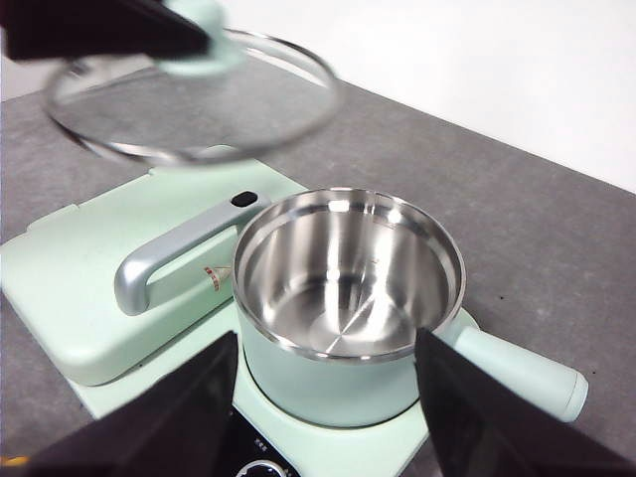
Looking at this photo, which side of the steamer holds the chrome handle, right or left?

Left.

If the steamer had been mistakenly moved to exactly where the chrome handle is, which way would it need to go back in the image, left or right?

Right.

